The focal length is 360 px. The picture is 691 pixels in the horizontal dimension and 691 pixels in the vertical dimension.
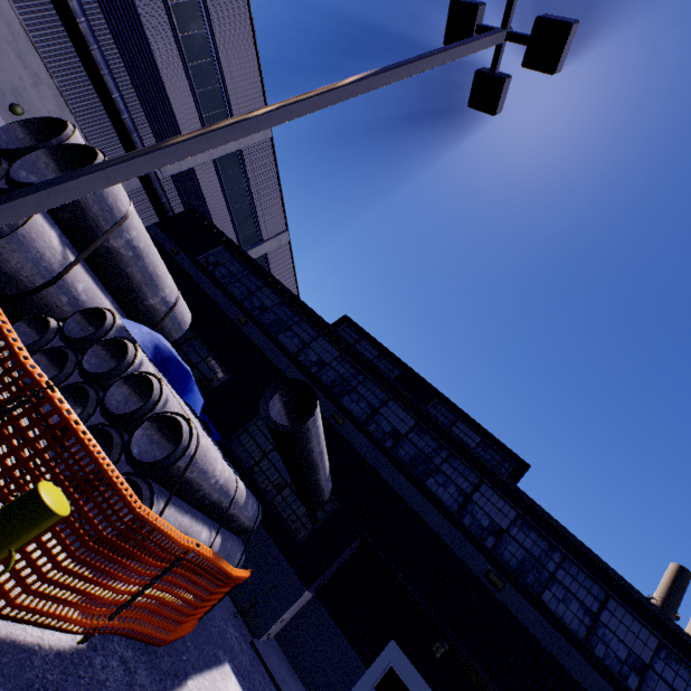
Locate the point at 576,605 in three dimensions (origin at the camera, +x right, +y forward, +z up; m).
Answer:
(5.90, 9.02, -6.65)

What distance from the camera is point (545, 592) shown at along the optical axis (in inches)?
362

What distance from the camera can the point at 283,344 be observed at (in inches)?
555

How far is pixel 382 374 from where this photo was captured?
42.6 feet

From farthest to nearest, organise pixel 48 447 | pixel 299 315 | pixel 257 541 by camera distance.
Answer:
pixel 299 315 → pixel 257 541 → pixel 48 447

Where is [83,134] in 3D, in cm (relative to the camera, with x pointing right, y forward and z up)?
(-1238, 1711, 993)

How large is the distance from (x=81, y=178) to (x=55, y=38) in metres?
18.1

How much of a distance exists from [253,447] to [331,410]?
2.82 metres

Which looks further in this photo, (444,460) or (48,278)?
(444,460)

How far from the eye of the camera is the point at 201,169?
856 inches

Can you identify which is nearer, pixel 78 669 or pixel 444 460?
pixel 78 669

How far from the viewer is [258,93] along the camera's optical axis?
841 inches

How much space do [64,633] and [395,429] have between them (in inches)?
378

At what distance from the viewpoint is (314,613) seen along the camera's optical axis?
1052cm

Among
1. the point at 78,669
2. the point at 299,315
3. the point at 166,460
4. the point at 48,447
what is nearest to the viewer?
the point at 48,447

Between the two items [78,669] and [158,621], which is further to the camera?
[158,621]

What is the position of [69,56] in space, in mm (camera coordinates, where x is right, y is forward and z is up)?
(-11632, 15324, 12176)

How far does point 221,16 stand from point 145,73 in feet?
15.8

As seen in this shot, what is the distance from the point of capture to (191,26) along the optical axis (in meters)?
17.5

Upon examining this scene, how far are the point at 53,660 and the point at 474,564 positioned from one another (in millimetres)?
9302

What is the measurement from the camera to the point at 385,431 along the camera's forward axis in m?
11.9

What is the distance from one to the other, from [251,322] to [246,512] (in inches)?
311

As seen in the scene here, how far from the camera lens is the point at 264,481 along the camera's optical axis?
1104cm
